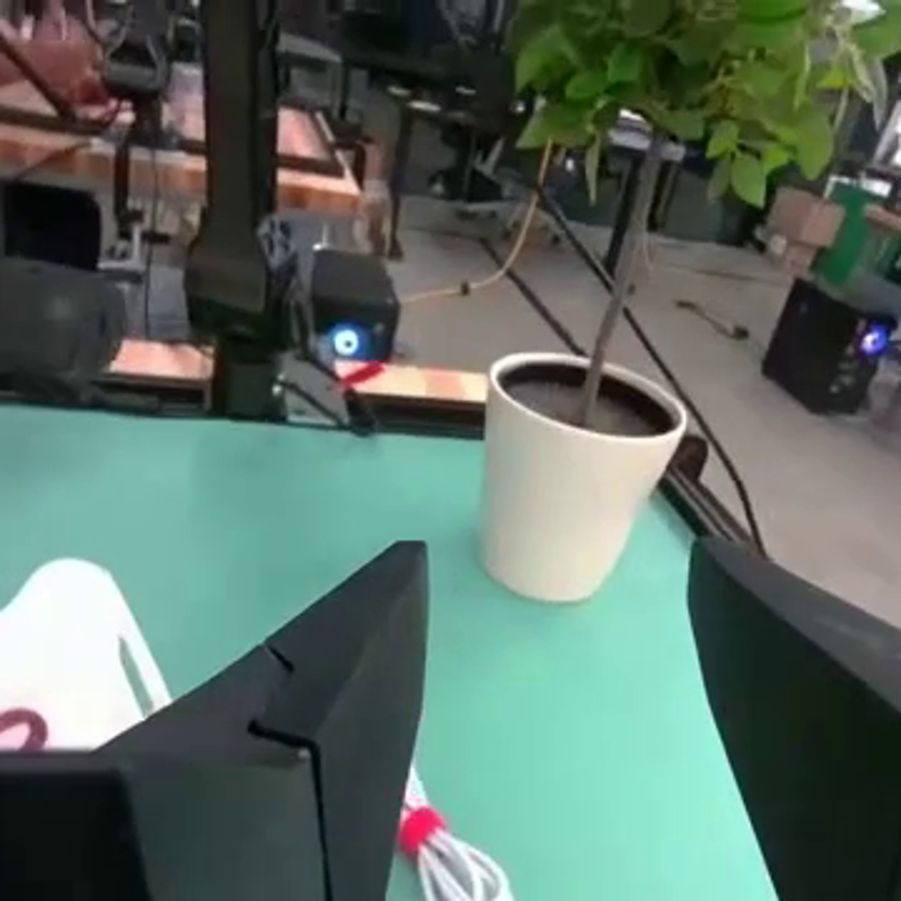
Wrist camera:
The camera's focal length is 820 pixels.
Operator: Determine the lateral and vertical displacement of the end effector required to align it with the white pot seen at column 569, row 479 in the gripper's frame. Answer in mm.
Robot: right by 30, down by 140
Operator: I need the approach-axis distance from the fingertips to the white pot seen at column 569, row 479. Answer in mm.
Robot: 369
